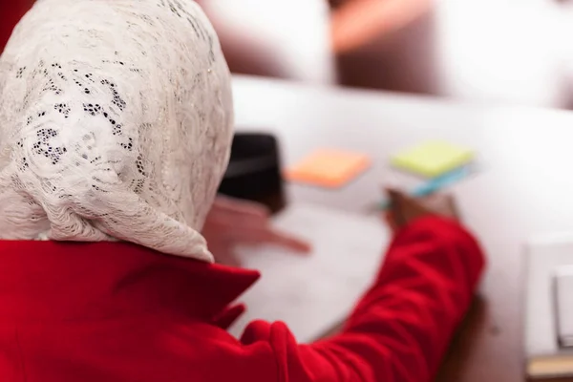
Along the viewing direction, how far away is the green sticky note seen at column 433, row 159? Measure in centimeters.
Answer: 127.0 centimetres
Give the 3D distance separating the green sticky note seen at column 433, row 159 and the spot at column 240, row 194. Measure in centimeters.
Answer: 23.7 centimetres
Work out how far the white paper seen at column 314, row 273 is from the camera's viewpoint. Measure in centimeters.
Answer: 111.1 centimetres
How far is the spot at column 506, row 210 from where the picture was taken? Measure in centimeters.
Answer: 114.4 centimetres
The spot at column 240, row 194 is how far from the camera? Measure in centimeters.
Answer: 126.3 centimetres
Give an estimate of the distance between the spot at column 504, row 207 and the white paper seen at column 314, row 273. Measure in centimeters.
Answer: 22.4 centimetres
